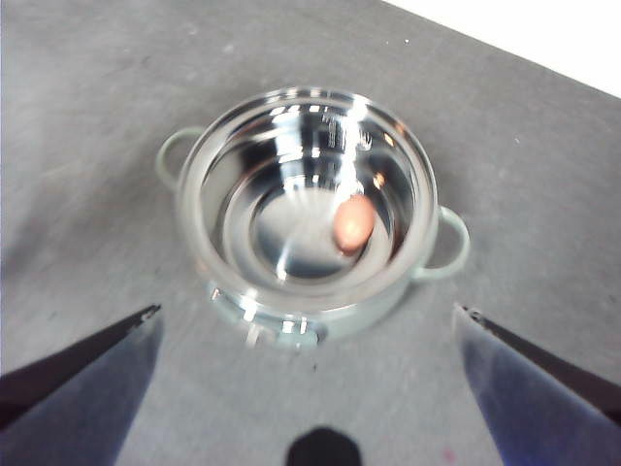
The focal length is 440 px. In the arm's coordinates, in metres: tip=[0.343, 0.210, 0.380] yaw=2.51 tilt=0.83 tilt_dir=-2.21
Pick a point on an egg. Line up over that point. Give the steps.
Egg: pixel (354, 217)
Where the gripper would land: (310, 408)
Gap right in the image: about 0.044 m
Gap up in the image: about 0.184 m
Image right, in the arm's axes = (cos(yaw), sin(yaw)) = (cos(2.51), sin(2.51)) = (-0.807, 0.590)
Image up, in the arm's axes = (-sin(yaw), cos(yaw)) = (-0.590, -0.807)
Move = gap right * image right + gap up * image up = 0.044 * (-0.807, 0.590) + 0.184 * (-0.590, -0.807) = (-0.144, -0.123) m
New position = tip + move = (0.343, 0.210) + (-0.144, -0.123) = (0.199, 0.087) m
Length of the move = sqrt((-0.144)^2 + (-0.123)^2) = 0.189 m
Lined up already (within 0.02 m)? 0.189 >= 0.02, so no
